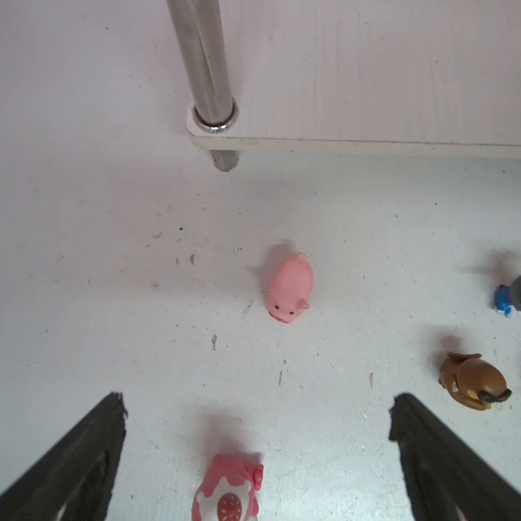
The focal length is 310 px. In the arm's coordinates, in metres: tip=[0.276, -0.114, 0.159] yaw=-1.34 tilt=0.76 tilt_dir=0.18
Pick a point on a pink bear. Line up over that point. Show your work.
Pink bear: at (228, 492)
Spot straight below the gripper: (249, 366)
Gap right in the picture ≈ -0.013 m
Gap up in the picture ≈ -0.059 m
Picture right, in the arm's axes = (cos(yaw), sin(yaw)) = (cos(-1.34), sin(-1.34)) = (0.229, -0.973)
Picture up, in the arm's axes = (-sin(yaw), cos(yaw)) = (0.973, 0.229)
Move = gap right × picture right + gap up × picture up = -0.013 × (0.229, -0.973) + (-0.059) × (0.973, 0.229) = (-0.060, -0.001) m
Goal = tip + move = (0.276, -0.114) + (-0.060, -0.001) = (0.216, -0.115) m
Distance to move = √((-0.060)² + (-0.001)²) = 0.060 m
Already lined up (within 0.02 m)? 0.060 ≥ 0.02, so no
